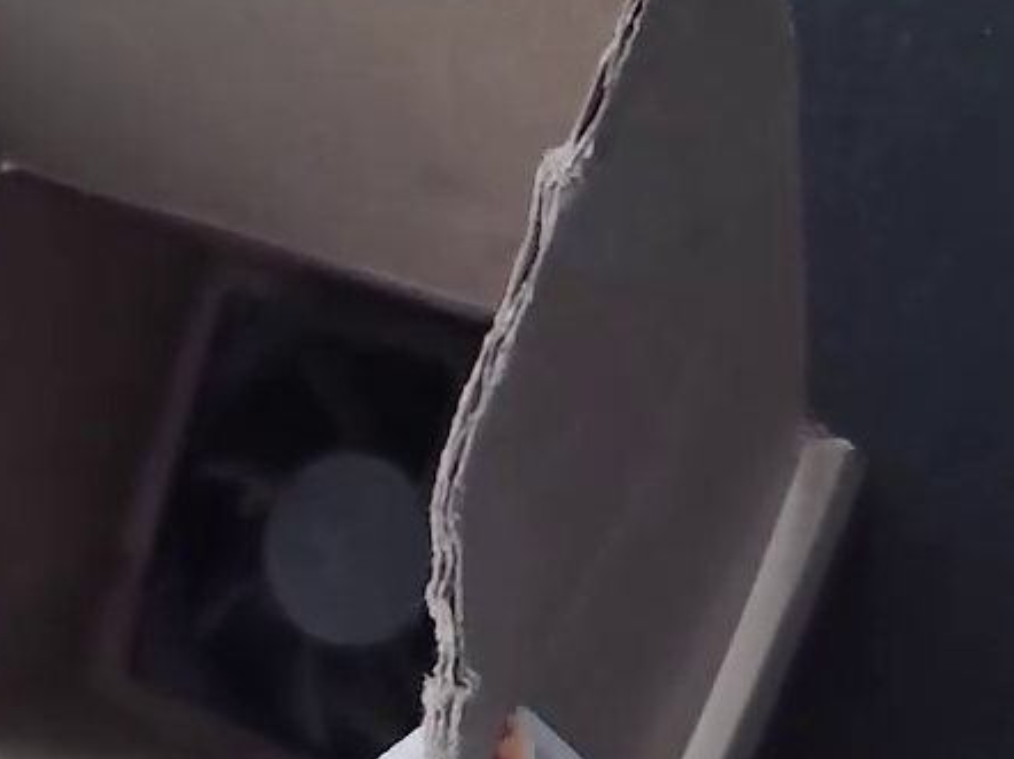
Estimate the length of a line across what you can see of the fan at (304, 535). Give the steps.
True size ≈ 10.0 cm
Edges: (265, 731), (349, 313)
Size in the image = √((349 − 265)² + (731 − 313)²) = 426 px
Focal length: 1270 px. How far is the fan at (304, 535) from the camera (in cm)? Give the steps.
Distance = focal length × true size / size in the image = 1270 × 10.0 / 426 = 29.8 cm
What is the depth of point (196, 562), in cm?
30.0
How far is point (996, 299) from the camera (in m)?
0.25
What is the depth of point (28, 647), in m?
0.29
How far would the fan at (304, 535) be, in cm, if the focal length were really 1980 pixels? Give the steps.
Distance = focal length × true size / size in the image = 1980 × 10.0 / 426 = 46.5 cm
